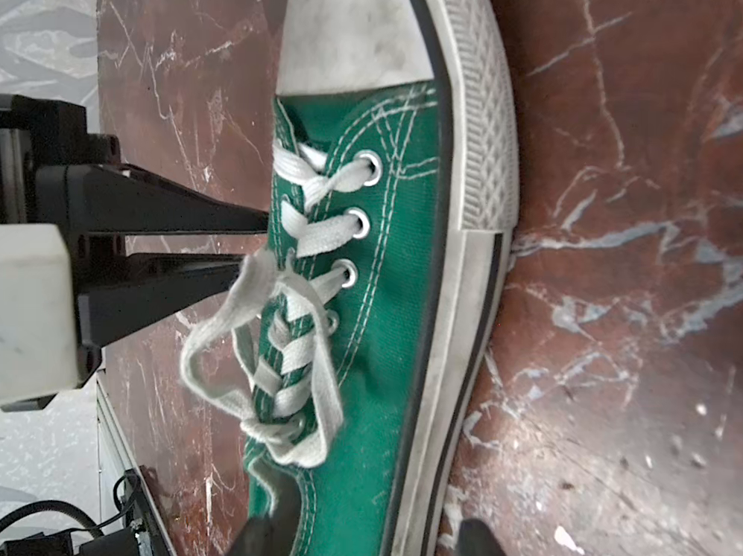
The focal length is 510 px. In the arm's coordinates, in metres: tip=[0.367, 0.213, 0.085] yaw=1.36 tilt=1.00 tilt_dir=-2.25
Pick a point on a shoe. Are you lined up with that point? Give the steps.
Shoe: at (358, 310)
Spot straight below the gripper: (574, 435)
Error right in the image: about -0.057 m
Error up in the image: about 0.028 m
Image right, in the arm's axes = (cos(yaw), sin(yaw)) = (cos(1.36), sin(1.36)) = (0.209, 0.978)
Image up, in the arm's axes = (-sin(yaw), cos(yaw)) = (-0.978, 0.209)
Move = error right * image right + error up * image up = -0.057 * (0.209, 0.978) + 0.028 * (-0.978, 0.209) = (-0.039, -0.050) m
Target = tip + move = (0.367, 0.213) + (-0.039, -0.050) = (0.328, 0.163) m
Distance to move = sqrt((-0.039)^2 + (-0.050)^2) = 0.063 m
Lined up (within 0.02 m)? 0.063 >= 0.02, so no
